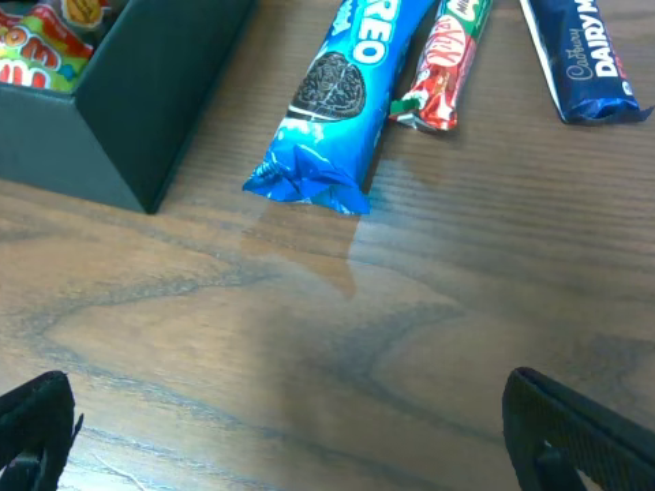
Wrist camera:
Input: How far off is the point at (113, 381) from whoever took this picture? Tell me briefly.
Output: Close to 17.3 cm.
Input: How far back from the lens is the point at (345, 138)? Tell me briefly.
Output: About 17.6 cm from the camera.
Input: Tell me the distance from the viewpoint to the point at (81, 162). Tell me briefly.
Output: It's about 18.1 cm away.
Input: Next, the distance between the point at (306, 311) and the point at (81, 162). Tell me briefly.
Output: roughly 11.6 cm
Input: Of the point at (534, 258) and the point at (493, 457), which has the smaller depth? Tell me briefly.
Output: The point at (493, 457), by the look of it.
